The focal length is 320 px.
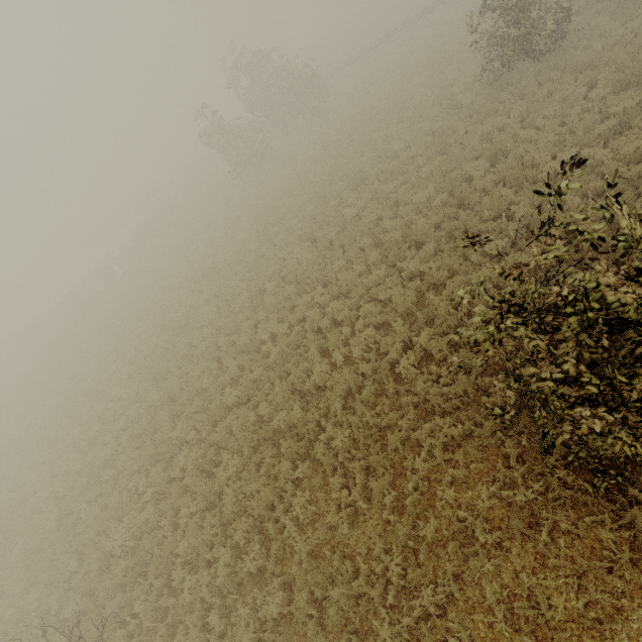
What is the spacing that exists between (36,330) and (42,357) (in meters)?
6.58

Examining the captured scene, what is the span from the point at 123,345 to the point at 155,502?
12181mm

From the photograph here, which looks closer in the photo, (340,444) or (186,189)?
(340,444)

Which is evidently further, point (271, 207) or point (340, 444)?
point (271, 207)

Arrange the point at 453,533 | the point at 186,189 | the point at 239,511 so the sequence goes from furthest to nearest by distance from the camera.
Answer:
the point at 186,189 > the point at 239,511 > the point at 453,533

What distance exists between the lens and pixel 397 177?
45.6ft

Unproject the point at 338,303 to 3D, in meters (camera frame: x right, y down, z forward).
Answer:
(0.59, -0.58, 10.62)

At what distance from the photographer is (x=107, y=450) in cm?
1238

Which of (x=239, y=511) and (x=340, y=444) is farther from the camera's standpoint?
(x=239, y=511)

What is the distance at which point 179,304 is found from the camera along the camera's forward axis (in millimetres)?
18645

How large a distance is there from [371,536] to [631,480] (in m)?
4.45

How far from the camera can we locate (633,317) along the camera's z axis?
2.93 meters

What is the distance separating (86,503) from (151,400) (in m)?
4.06

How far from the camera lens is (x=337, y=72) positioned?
3155cm

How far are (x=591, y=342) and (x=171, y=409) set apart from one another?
13108 millimetres

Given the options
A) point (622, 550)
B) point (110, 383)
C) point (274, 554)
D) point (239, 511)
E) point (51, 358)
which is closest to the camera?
point (622, 550)

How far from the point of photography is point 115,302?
84.1 feet

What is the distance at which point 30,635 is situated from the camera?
964cm

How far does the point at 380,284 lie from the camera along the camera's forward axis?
11007 millimetres

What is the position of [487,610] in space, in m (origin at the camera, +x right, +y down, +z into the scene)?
(2.63, 4.57, 5.10)

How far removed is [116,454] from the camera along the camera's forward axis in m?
12.7

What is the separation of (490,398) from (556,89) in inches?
501
